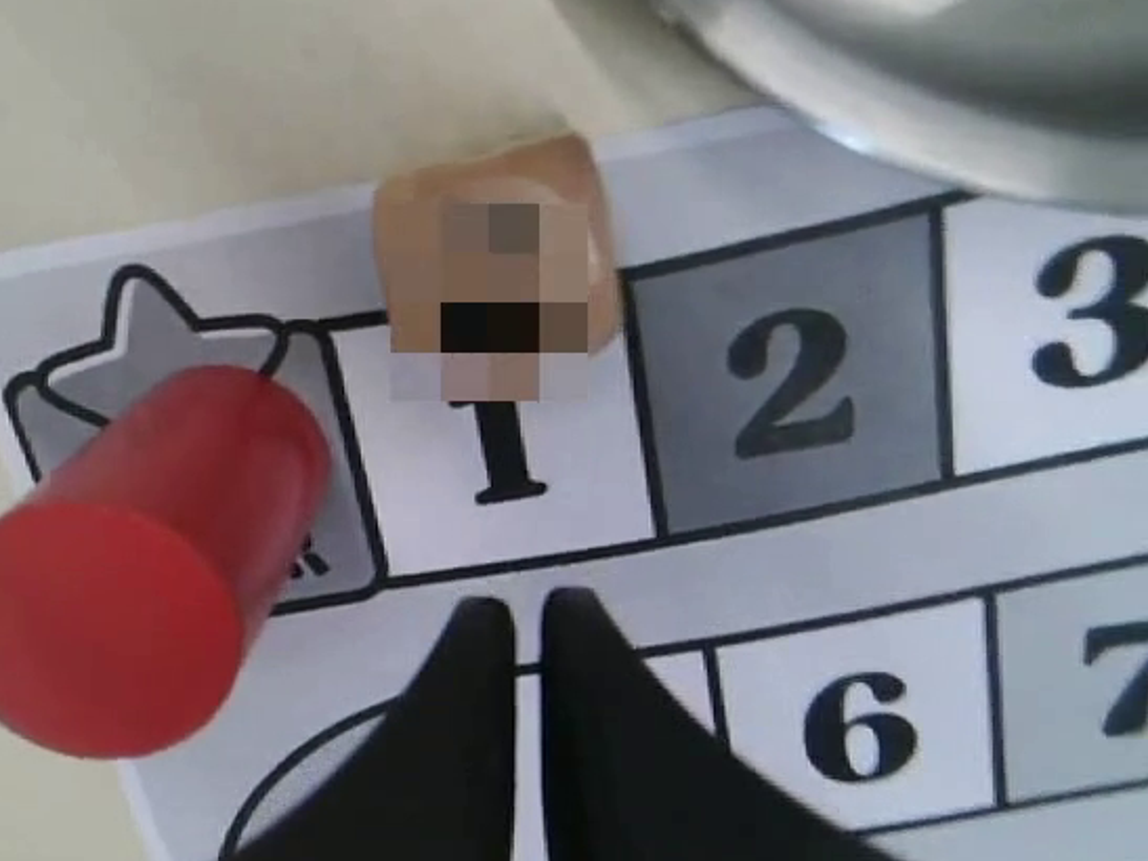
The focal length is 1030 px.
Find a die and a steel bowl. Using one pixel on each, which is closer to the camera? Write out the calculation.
Die: pixel (492, 271), depth ≈ 12.7 cm
Steel bowl: pixel (907, 93), depth ≈ 10.7 cm
Comparison: 10.7 < 12.7
Closer to the camera: steel bowl
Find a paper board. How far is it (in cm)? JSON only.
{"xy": [802, 565], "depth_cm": 17.3}
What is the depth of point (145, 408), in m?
0.15
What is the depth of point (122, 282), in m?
0.16
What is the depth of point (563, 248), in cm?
12.6
